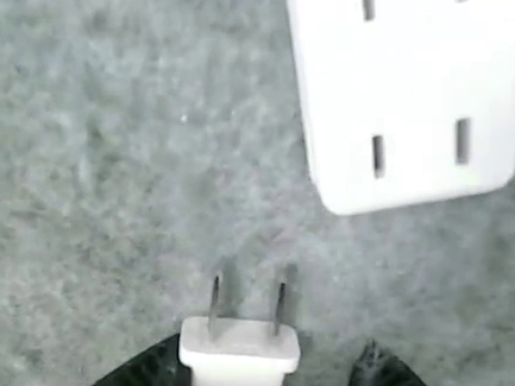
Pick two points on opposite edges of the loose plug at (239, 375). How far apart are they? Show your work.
True size ≈ 2.2 cm
Edge pixels: (191, 384), (297, 366)
Size in the image = √((297 − 191)² + (384 − 366)²) = 108 px
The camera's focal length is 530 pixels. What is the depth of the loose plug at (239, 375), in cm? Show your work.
Distance from the camera = focal length × true size ÷ size in the image = 530 × 2.2 ÷ 108 = 10.8 cm
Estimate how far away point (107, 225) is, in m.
0.107
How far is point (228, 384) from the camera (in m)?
0.110
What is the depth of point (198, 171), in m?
0.102
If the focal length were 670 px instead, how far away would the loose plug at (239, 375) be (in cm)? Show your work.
Distance from the camera = focal length × true size ÷ size in the image = 670 × 2.2 ÷ 108 = 13.6 cm
